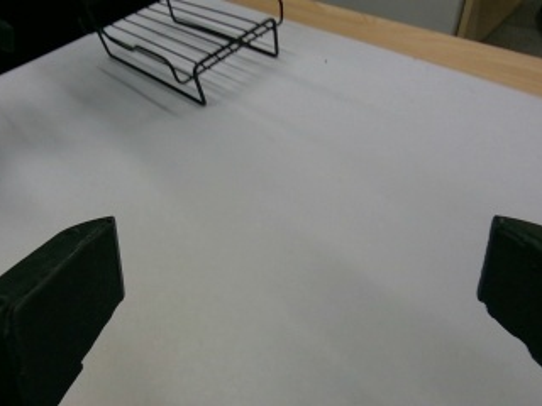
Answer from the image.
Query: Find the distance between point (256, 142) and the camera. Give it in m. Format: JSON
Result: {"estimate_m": 0.316}
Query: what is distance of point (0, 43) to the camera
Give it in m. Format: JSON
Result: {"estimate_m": 0.322}
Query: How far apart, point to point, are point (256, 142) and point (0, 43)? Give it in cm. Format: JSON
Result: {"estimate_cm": 24.7}
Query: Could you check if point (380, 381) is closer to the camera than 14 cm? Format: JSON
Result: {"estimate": false}
